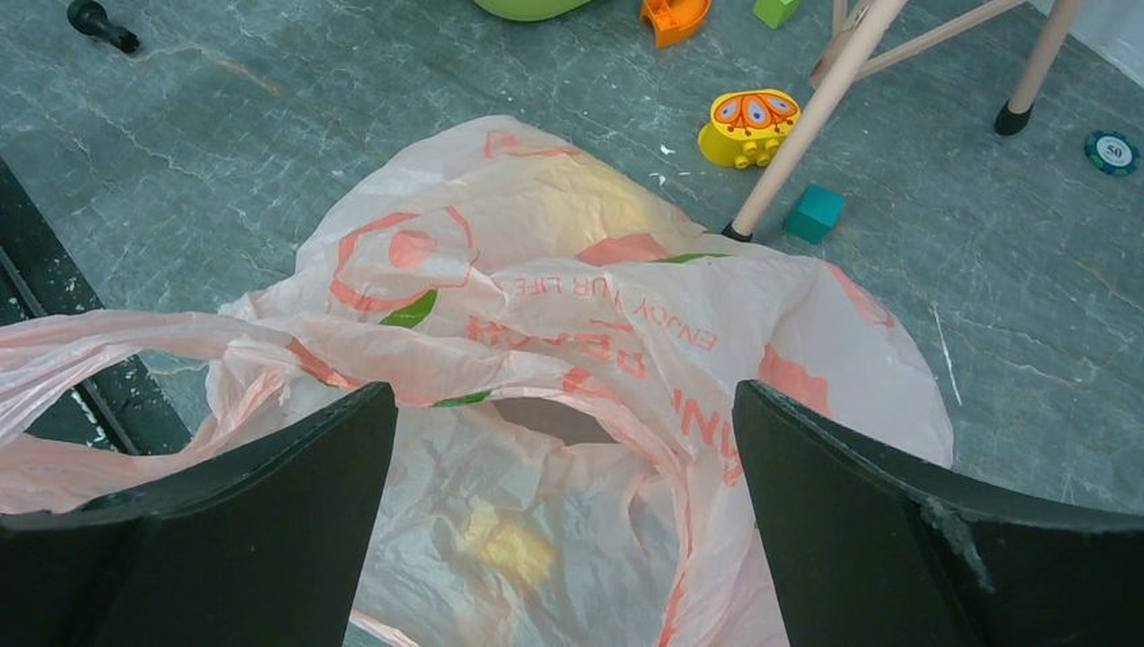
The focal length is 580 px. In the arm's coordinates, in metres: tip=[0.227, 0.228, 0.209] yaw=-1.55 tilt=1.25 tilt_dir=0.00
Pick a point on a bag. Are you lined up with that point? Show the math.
Bag: pixel (506, 286)
Spot straight below the gripper: (544, 470)
Error right in the picture ≈ -0.020 m
Error up in the picture ≈ 0.063 m
Picture right, in the arm's axes = (cos(yaw), sin(yaw)) = (cos(-1.55), sin(-1.55)) = (0.021, -1.000)
Picture up, in the arm's axes = (-sin(yaw), cos(yaw)) = (1.000, 0.021)
Move = error right * picture right + error up * picture up = -0.020 * (0.021, -1.000) + 0.063 * (1.000, 0.021) = (0.063, 0.021) m
New position = tip + move = (0.227, 0.228) + (0.063, 0.021) = (0.290, 0.249) m
Length of the move = sqrt(0.063^2 + 0.021^2) = 0.066 m
Lined up (within 0.02 m)? 0.066 >= 0.02, so no
